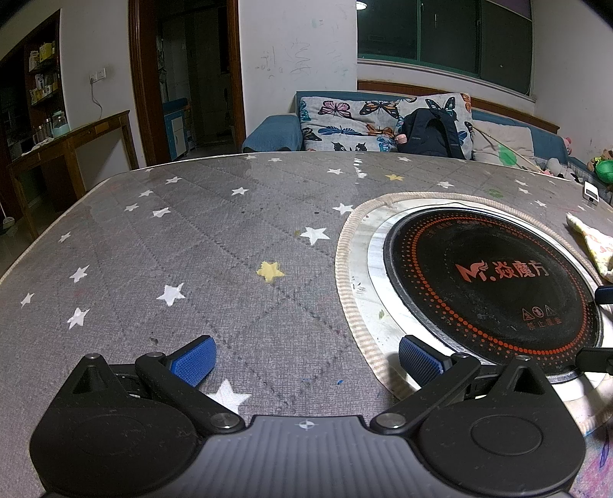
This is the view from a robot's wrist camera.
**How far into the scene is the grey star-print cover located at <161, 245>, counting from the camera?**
roughly 22.2 cm

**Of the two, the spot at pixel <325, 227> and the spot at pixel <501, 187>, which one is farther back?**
the spot at pixel <501, 187>

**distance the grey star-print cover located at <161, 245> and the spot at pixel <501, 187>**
roughly 44.3 cm

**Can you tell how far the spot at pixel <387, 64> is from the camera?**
roughly 169.9 cm

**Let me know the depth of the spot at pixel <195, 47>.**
roughly 256.5 cm

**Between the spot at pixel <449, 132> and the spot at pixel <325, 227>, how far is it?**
roughly 133.0 cm

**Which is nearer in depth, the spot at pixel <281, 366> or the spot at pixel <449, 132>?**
the spot at pixel <281, 366>

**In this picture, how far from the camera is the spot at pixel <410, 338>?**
roughly 12.2 cm

